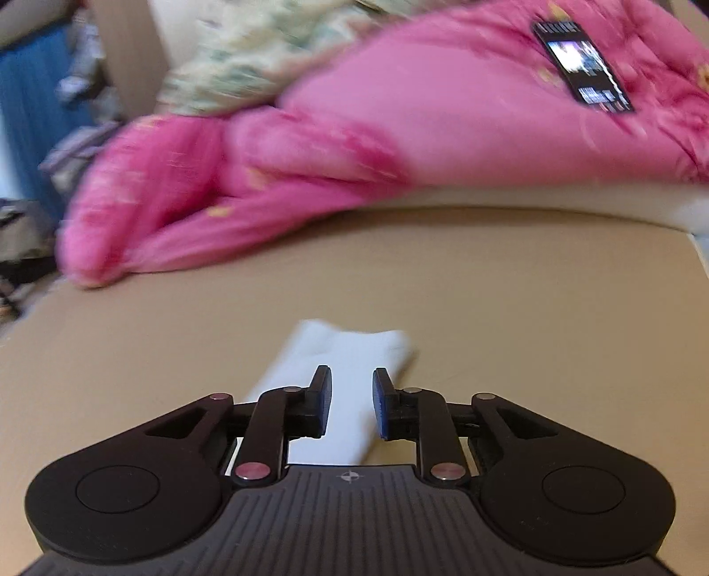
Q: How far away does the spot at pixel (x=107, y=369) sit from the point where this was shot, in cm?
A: I'd say 34.1 cm.
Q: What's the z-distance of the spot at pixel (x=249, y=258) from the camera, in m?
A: It's about 0.466 m away.
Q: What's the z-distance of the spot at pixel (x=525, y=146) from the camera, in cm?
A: 30.3 cm or so.
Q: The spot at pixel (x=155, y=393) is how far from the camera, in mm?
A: Around 279 mm.
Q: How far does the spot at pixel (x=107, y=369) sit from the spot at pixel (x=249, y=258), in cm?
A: Just about 26.4 cm.
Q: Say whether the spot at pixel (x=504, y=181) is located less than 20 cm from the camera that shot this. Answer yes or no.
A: No.
